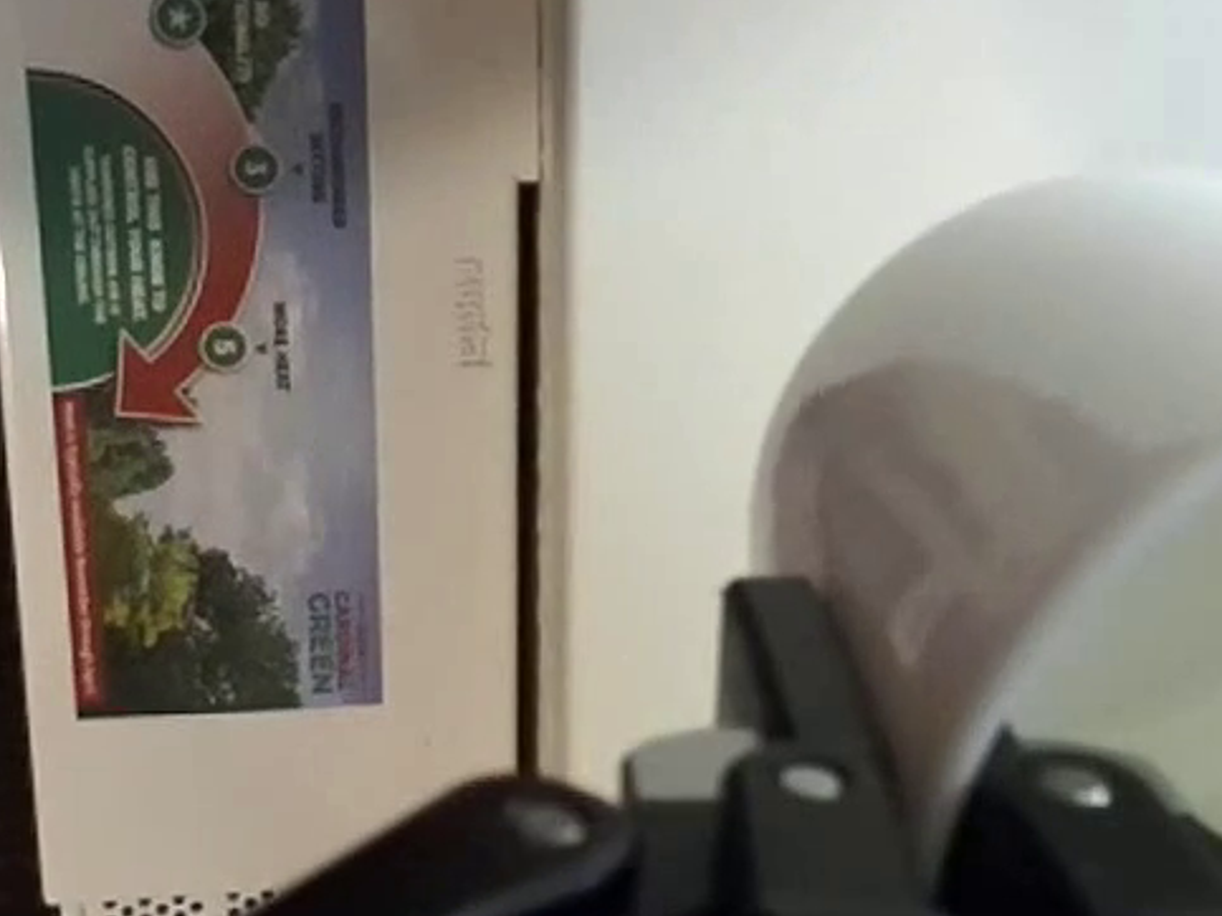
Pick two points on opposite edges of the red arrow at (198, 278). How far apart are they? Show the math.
True size ≈ 5.9 cm
Opposite edges: (145, 418), (235, 184)
Apparent size = √((235 - 145)² + (418 - 184)²) = 251 px
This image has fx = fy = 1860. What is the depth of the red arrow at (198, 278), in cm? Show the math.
Distance = focal length · true size / apparent size = 1860 · 5.9 / 251 = 43.7 cm
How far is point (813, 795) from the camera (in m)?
0.126
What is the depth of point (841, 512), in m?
0.168
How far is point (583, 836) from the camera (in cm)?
11.8
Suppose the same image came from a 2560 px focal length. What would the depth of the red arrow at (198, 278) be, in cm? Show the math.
Distance = focal length · true size / apparent size = 2560 · 5.9 / 251 = 60.2 cm
